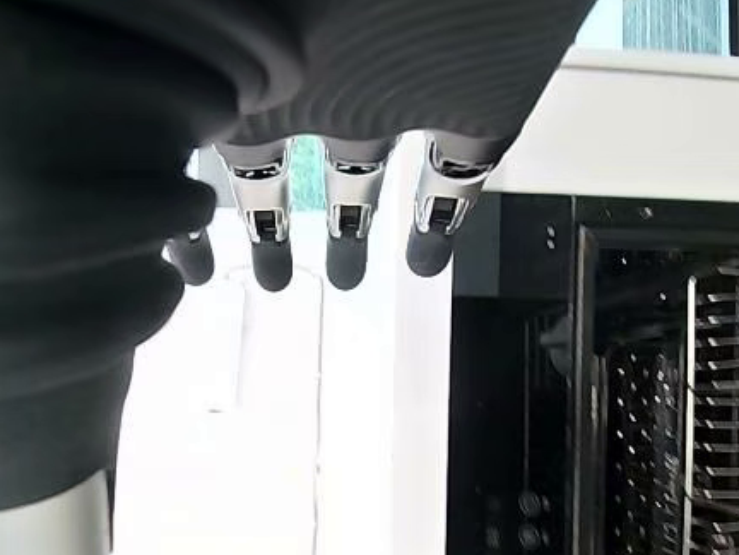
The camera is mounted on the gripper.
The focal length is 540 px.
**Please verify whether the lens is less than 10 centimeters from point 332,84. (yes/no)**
yes

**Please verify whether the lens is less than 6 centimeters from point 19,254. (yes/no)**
yes

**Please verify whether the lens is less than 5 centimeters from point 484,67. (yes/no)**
no

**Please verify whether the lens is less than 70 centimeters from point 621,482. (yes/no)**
yes

